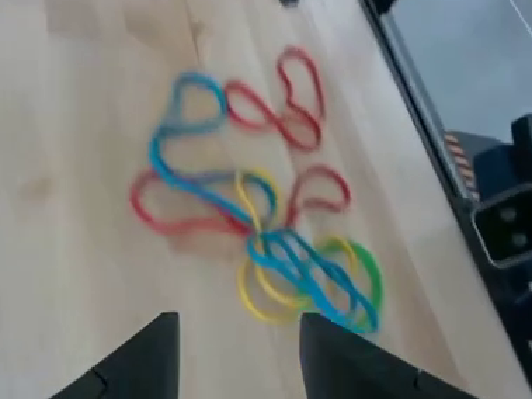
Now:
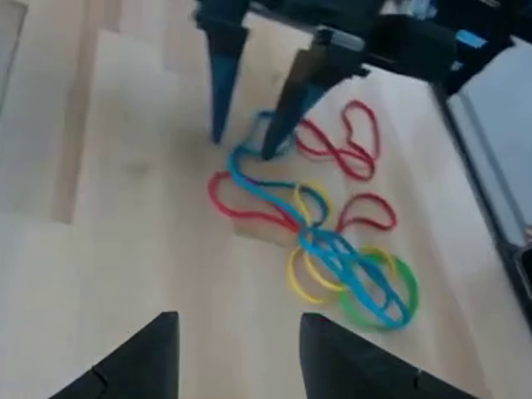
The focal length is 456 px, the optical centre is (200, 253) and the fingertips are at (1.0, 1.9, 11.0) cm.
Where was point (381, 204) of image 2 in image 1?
[332, 177]
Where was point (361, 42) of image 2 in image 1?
out of view
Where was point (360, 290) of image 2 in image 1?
[320, 298]
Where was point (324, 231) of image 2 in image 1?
[275, 231]
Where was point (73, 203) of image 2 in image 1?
out of view
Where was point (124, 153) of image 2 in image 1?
[14, 170]
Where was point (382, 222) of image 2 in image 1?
[335, 201]
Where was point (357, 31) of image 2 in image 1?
out of view
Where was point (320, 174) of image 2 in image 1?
[262, 153]
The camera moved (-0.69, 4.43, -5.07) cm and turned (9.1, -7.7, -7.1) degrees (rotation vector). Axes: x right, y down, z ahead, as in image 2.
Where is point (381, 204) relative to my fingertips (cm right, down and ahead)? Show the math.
Match in image 1: (332, 177)
Lens distortion: small
With the camera's turn undone = (332, 177) rotated by (-9.1, 7.7, 7.1) degrees = (404, 269)
Parallax in y = 269 − 204 = 65 px
Pixels from centre = 269 − 253 = 16 px
Depth = (focal length × move down − pixels from centre × move ahead) ÷ parallax = (456 × 4.43 − 16 × (-5.07)) ÷ 65 = (2020.08 − (-81.12)) ÷ 65 = 2101.2 ÷ 65 = 32.3 cm
Right of the camera = (x − centre x) × depth ÷ focal length = (381 − 200) × 32.3 ÷ 456 = 12.8 cm
Down from the camera = (y − centre y) × depth ÷ focal length = (204 − 253) × 32.3 ÷ 456 = -3.5 cm
From the fingertips = (right, down, depth) − fingertips = (12.8, -3.5, 32.3) − (1.0, 1.9, 11.0) = (11.8, -5.4, 21.3) cm
Between the fingers? no
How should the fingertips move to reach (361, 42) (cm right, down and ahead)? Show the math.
Match in image 1: out of view, so can't triangulate
Estimated depth ≈ 25.3 cm
Right of the camera = (x − centre x) × depth ÷ focal length = (361 − 200) × 25.3 ÷ 456 = 8.9 cm
Down from the camera = (y − centre y) × depth ÷ focal length = (42 − 253) × 25.3 ÷ 456 = -11.7 cm
From the fingertips = (right, down, depth) − fingertips = (8.9, -11.7, 25.3) − (1.0, 1.9, 11.0) = (7.9, -13.6, 14.3) cm
Between the fingers? no
